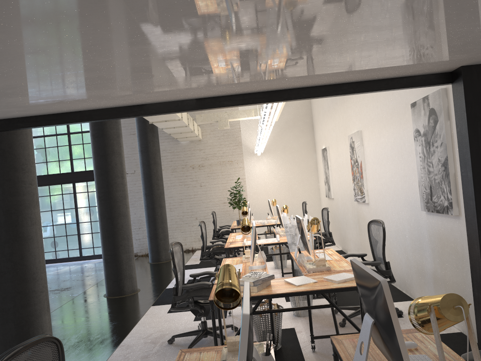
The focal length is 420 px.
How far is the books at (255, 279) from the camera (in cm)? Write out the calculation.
Edges: (240, 280), (274, 277)
True span ~ 29.5 cm
Span in pixels = sqrt((274 - 240)**2 + (280 - 277)**2) = 34 px
Distance = focal length * true span / span in pixels = 420 * 29.5 / 34 = 364.4 cm
